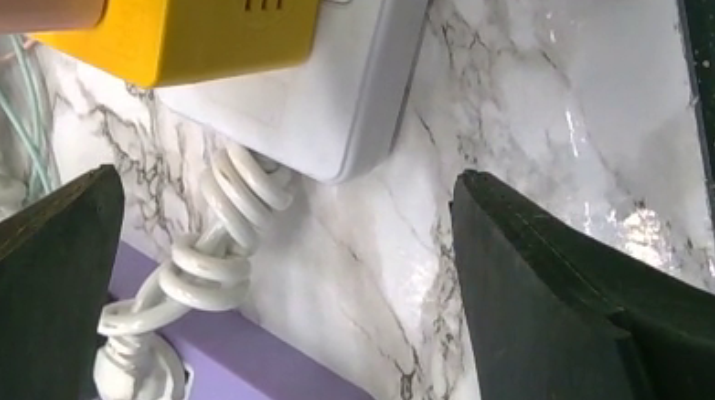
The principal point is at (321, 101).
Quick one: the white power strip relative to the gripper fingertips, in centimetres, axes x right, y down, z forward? (0.7, -1.5, 6.4)
